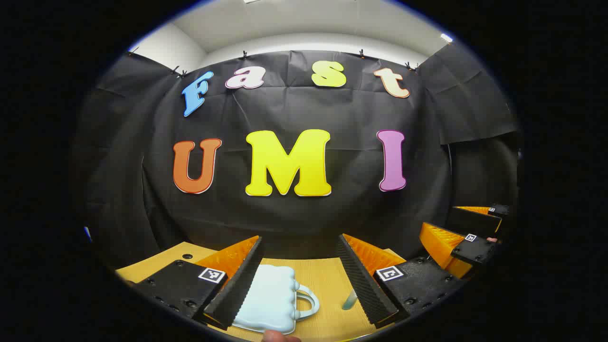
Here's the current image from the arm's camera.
Input: distance from camera to pixel (200, 96)?
1) 21.1 in
2) 30.2 in
3) 10.3 in
4) 14.8 in
Output: 1
Input: Pixel (289, 155) from pixel (200, 96), distance?
1) 14.2 in
2) 23.6 in
3) 39.4 in
Output: 2
Input: How far are pixel (376, 215) and pixel (319, 269) from each other?
1) 13.7 in
2) 28.2 in
Output: 1
Input: Quick one: depth of pixel (289, 155)?
1) 64.4 in
2) 21.6 in
3) 37.3 in
4) 12.5 in
Output: 2
Input: Pixel (175, 171): more than 32 in from the lens or not?
1) No
2) Yes
Output: 1
Input: Depth to pixel (283, 226), please.
1) 45.9 in
2) 22.1 in
3) 31.9 in
4) 15.4 in
Output: 2
Input: Is pixel (376, 215) more in the foreground than pixel (319, 269)?
1) No
2) Yes
Output: 1
Input: Depth to pixel (280, 127), please.
1) 12.6 in
2) 21.6 in
3) 7.3 in
Output: 2
